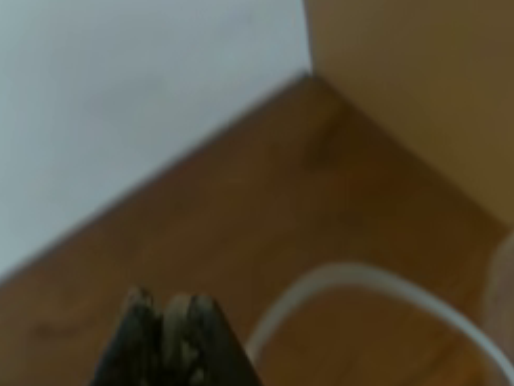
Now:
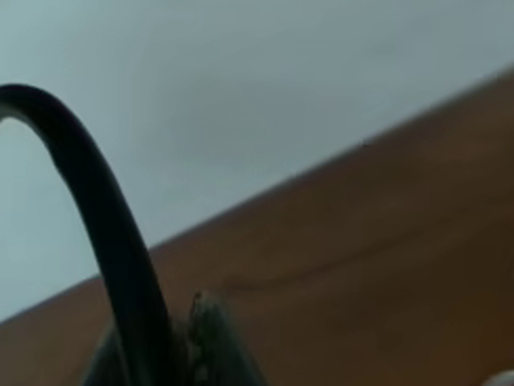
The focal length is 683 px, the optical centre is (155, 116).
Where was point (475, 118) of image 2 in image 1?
[255, 137]
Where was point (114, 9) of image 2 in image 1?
out of view
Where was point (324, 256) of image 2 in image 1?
[123, 294]
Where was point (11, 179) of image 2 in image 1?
out of view
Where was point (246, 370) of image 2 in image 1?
on the gripper
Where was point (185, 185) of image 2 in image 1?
out of view
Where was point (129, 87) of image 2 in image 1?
out of view
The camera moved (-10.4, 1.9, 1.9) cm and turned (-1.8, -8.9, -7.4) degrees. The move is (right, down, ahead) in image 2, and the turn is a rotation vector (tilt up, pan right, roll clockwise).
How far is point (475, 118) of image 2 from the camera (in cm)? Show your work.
In image 1: (255, 137)
Lens distortion: small
With the camera's turn undone = (255, 137) rotated by (1.8, 8.9, 7.4) degrees = (364, 136)
Disparity in x = 364 - 475 = -111 px
Pixels from centre = 364 - 155 = 209 px
Depth = (focal length * move right - pixels from centre * move ahead) / disparity = (683 * (-10.4) - 209 * 1.9) / (-111) = (-7103.2 - 397.1) / (-111) = -7500.3 / (-111) = 67.6 cm
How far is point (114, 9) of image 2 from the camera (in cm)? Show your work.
In image 1: out of view, so can't triangulate
Estimated depth ~ 47.6 cm
